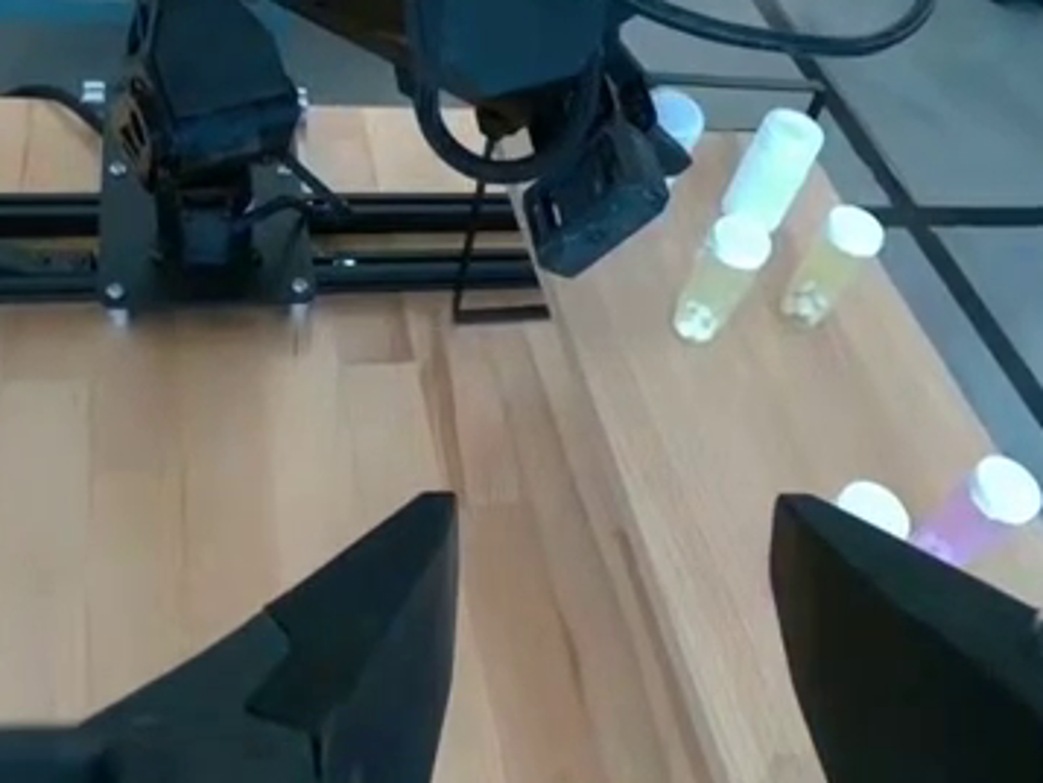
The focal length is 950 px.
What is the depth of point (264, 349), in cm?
58.0
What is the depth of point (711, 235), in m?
0.420
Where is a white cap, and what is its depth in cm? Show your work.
Position in the image: (1006, 492)
Endpoints: (977, 465), (1031, 518)
Span in pixels = sqrt((1031 - 977)**2 + (518 - 465)**2) = 76 px
True span ~ 2.8 cm
Depth = focal length * true span / span in pixels = 950 * 2.8 / 76 = 35.0 cm
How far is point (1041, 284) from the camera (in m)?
2.239
